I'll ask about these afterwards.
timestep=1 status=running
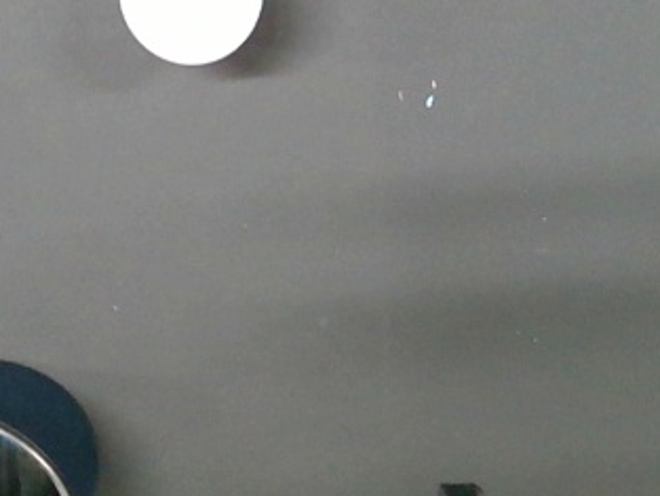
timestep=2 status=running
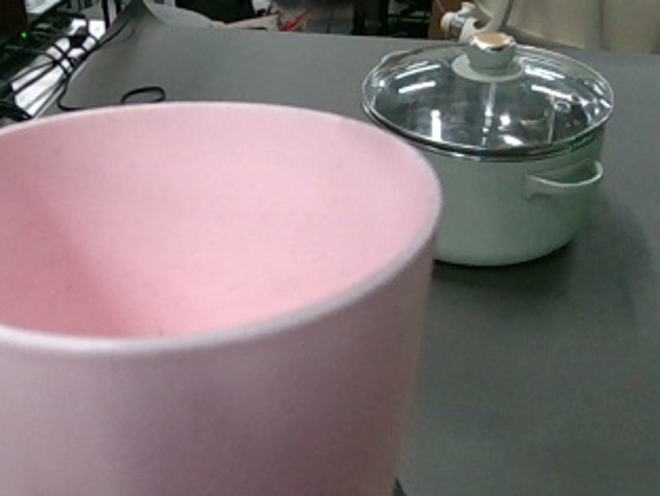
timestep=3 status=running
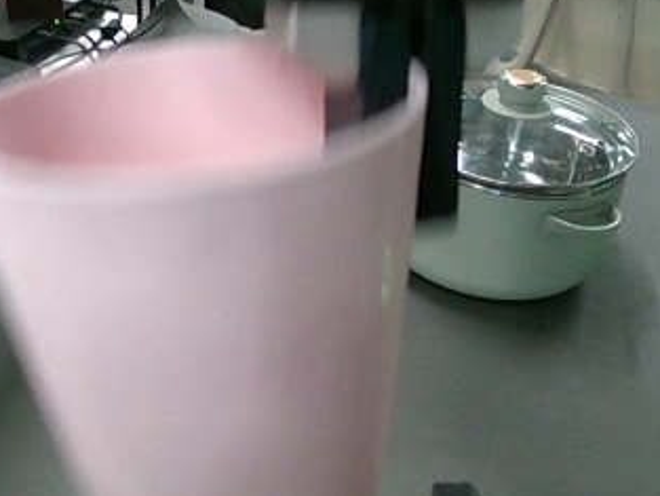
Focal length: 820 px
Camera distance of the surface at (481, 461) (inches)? approximately 26.2 inches
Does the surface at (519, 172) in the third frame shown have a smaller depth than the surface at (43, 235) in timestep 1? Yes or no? no
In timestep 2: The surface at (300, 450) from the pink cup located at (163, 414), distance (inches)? approximately 0.6 inches
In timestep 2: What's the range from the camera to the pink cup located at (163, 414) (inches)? approximately 2.9 inches
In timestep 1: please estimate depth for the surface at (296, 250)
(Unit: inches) approximately 21.9 inches
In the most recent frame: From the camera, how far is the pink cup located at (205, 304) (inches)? approximately 7.0 inches
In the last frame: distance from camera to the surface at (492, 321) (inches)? approximately 31.7 inches
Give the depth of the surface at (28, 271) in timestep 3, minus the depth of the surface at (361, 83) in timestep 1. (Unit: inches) -13.7 inches
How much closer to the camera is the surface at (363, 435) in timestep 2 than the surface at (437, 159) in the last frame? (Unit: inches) 5.4 inches
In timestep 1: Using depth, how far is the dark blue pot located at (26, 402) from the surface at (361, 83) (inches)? approximately 12.2 inches
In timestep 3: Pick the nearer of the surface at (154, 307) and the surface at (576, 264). the surface at (154, 307)
